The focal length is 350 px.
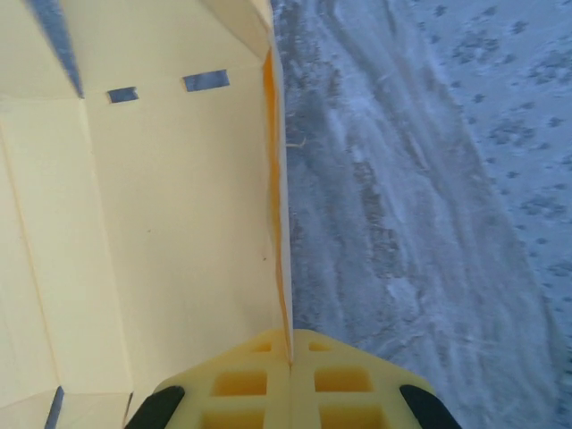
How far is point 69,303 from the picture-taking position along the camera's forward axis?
0.549 feet

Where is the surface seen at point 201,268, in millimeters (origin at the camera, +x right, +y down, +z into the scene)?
(-41, 26, 167)

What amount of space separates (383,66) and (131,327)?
336 mm

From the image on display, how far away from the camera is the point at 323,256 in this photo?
0.295m

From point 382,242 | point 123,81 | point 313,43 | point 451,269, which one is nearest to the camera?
point 123,81

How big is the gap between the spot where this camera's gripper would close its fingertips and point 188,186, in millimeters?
97

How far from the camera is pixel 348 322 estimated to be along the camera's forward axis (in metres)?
0.303

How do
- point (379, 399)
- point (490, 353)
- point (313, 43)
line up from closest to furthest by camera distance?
1. point (379, 399)
2. point (313, 43)
3. point (490, 353)

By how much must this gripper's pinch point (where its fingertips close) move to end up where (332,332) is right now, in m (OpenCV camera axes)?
(0.037, 0.063, 0.199)

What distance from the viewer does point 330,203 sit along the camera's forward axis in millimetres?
304

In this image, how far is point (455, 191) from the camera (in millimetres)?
415

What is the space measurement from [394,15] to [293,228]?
0.277 meters

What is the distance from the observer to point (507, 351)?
446mm

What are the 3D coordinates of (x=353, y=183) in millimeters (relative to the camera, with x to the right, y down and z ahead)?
(61, -29, 322)

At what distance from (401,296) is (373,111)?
0.186 m

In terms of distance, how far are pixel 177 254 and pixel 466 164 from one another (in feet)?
1.294

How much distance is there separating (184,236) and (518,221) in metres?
0.510

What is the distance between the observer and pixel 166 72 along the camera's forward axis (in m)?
0.156

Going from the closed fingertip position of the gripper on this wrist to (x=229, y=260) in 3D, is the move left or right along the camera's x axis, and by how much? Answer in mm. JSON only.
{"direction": "left", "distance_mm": 29}

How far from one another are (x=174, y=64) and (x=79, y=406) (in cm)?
17.3

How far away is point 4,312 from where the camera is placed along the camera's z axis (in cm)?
16.2

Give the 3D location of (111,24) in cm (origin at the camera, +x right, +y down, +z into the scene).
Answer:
(-7.5, -8.1, 14.7)

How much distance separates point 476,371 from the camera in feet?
1.325

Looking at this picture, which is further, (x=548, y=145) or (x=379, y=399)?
(x=548, y=145)

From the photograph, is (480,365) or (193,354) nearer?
(193,354)

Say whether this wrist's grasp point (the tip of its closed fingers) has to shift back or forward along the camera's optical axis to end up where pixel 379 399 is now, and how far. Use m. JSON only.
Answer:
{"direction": "back", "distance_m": 0.032}
